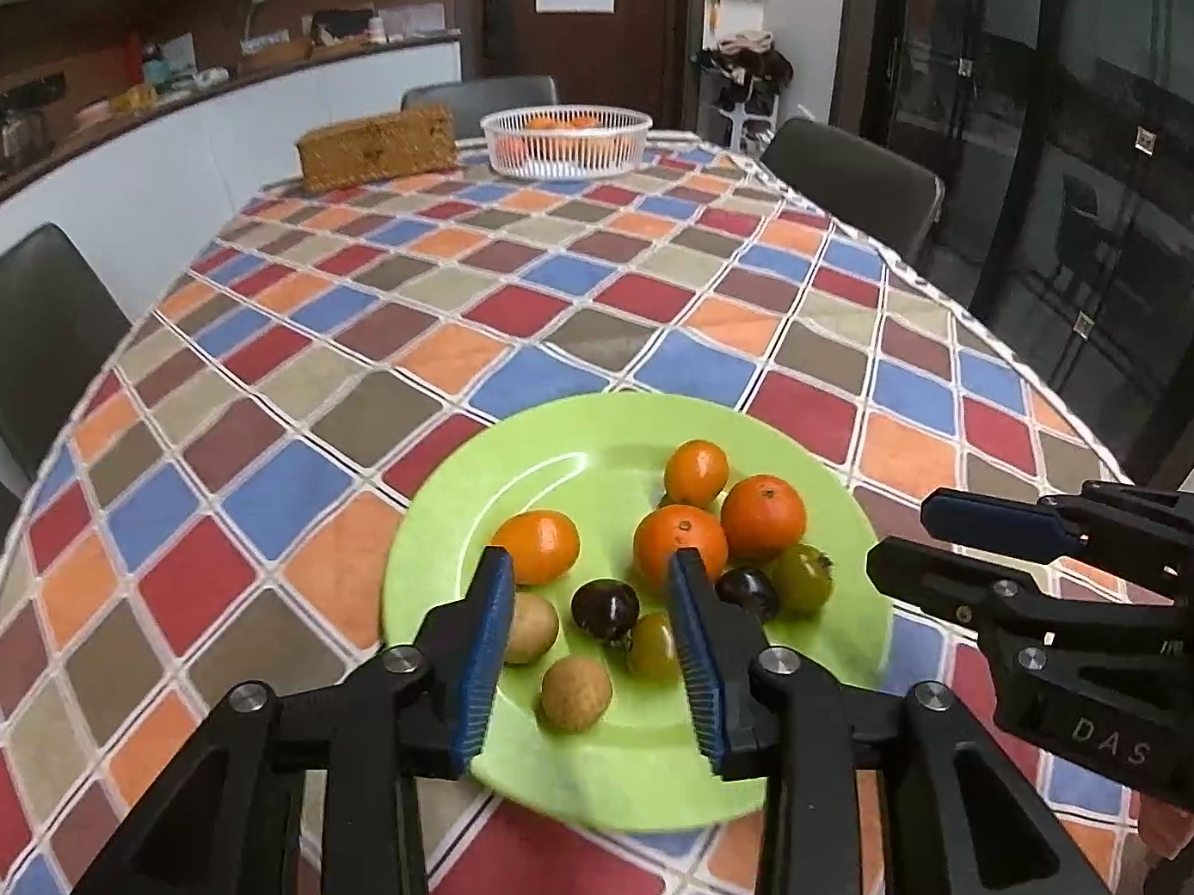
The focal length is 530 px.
[request] Of the green plate at column 442, row 532 and the small green tomato at column 653, row 646, which one is farther from the camera?
[reply] The green plate.
[request] Tell me the distance between the camera and the wicker box at column 378, row 147. (Unit: inches)
[reply] 26.9 inches.
[request] The white basket at column 567, row 141 — depth? (Unit: inches)
[reply] 26.6 inches.
[request] What would you say the width of the dark plum at column 606, row 607 is? (Unit: inches)
[reply] 1.0 inches.
[request] Is the checkered tablecloth at column 511, row 291 or is the dark plum at column 606, row 607 the farther one from the camera?
[reply] The checkered tablecloth.
